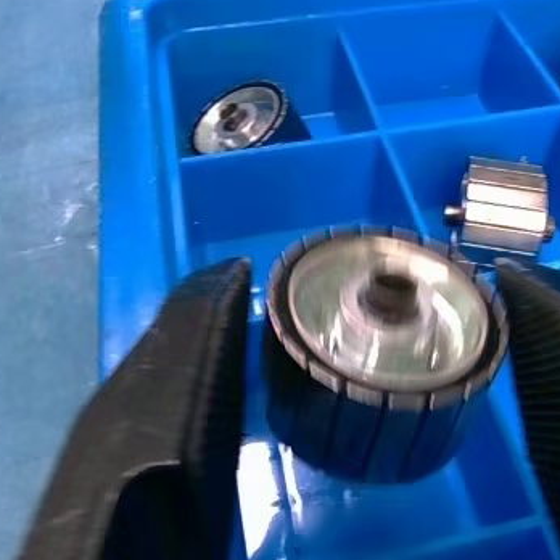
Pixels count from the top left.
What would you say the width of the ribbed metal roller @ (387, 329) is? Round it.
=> ~3 centimeters.
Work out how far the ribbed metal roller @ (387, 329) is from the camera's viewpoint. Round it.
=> ~9 centimeters.
